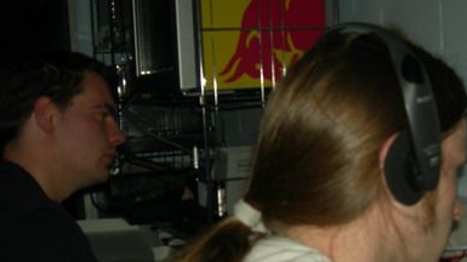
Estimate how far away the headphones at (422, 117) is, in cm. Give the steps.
Opposite edges: (351, 21), (415, 204)
Actual span ~ 19.0 cm
Span in pixels = sqrt((415 - 351)**2 + (204 - 21)**2) = 194 px
Focal length ~ 810 px
Depth = focal length * actual span / span in pixels = 810 * 19.0 / 194 = 79.3 cm
